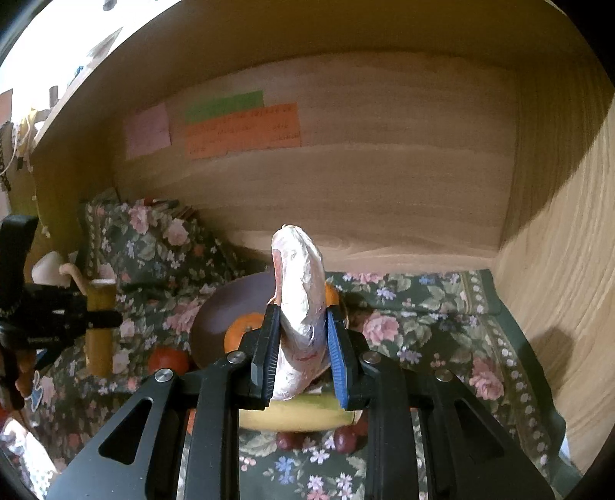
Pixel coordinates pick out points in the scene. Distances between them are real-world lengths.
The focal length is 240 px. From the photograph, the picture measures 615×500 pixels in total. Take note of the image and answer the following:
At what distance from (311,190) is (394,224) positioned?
0.401 ft

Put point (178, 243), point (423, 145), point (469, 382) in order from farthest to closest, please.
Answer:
point (178, 243) → point (423, 145) → point (469, 382)

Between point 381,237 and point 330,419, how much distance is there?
24.3 centimetres

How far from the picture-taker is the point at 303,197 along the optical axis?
32.1 centimetres

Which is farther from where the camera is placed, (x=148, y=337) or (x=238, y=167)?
(x=238, y=167)

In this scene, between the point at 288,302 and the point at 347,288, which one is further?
the point at 347,288

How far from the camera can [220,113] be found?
0.932 ft

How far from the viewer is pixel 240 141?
301 millimetres

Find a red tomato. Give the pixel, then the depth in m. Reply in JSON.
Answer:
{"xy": [168, 360], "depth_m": 0.191}

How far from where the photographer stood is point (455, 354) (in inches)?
7.95

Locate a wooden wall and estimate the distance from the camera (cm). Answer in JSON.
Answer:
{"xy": [384, 173], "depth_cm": 27.6}

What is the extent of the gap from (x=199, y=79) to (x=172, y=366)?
378mm

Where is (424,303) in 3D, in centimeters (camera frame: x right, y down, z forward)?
(15.6, 6.4, 27.0)

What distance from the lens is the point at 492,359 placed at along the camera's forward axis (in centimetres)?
17.9

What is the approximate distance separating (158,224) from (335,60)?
32.7 cm

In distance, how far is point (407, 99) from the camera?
219 millimetres

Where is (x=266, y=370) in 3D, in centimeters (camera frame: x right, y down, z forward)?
(-1.2, 4.0, 7.4)

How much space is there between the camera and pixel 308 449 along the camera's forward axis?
0.470 feet

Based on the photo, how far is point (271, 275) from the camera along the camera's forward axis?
325 millimetres
